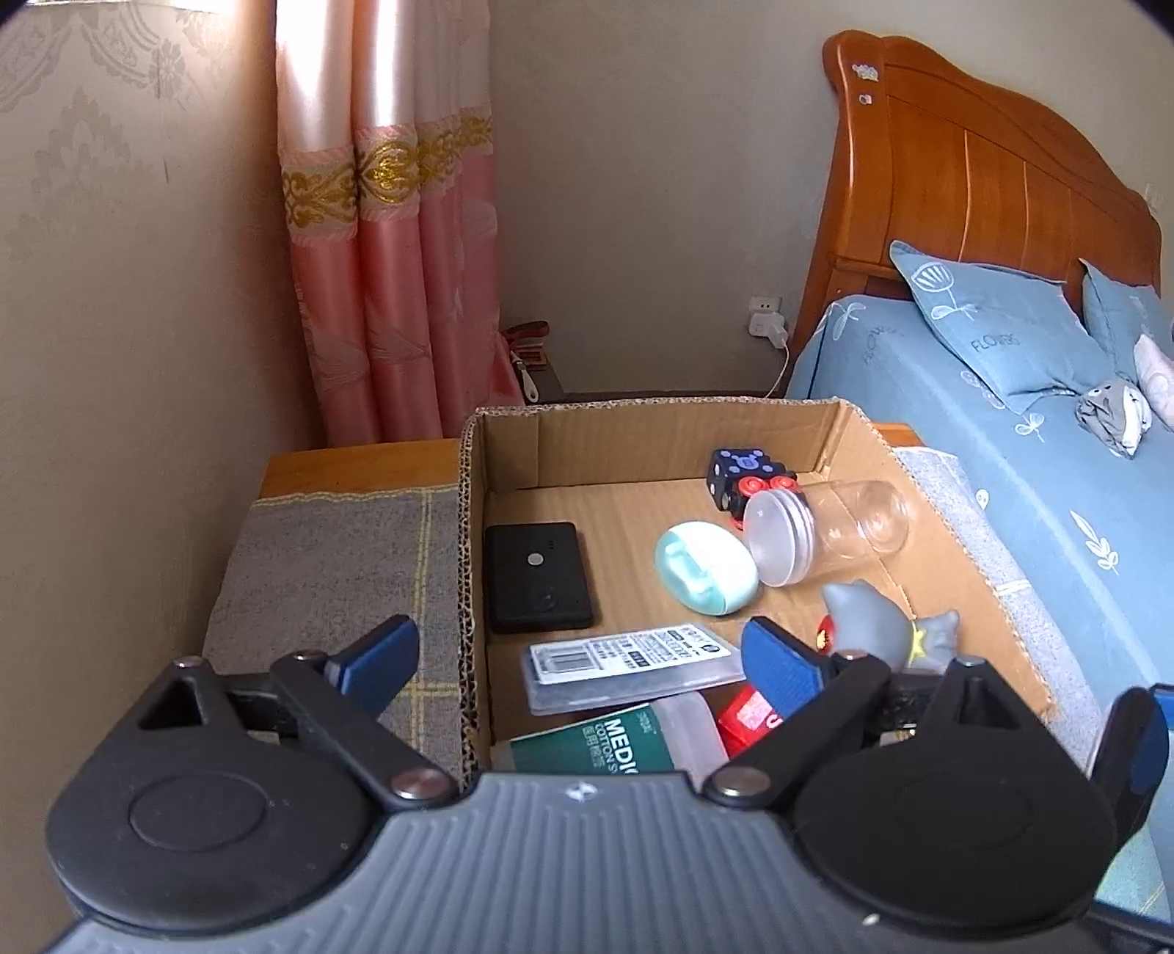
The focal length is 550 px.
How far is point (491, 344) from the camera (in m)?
0.876
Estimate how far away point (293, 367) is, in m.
0.479
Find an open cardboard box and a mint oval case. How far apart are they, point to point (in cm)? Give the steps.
Open cardboard box: pixel (505, 448), depth ≈ 31.9 cm
Mint oval case: pixel (704, 566), depth ≈ 27.6 cm
Gap in the image plane ≈ 12.5 cm
Depth gap = 31.9 - 27.6 = 4.3 cm
Total distance = √(gap in the image plane² + depth gap²) = √(12.5² + 4.3²) = 13.2 cm
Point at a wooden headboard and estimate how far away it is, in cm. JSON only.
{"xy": [975, 169], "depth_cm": 86.0}
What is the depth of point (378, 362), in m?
0.468
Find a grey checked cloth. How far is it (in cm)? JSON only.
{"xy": [329, 579], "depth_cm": 29.1}
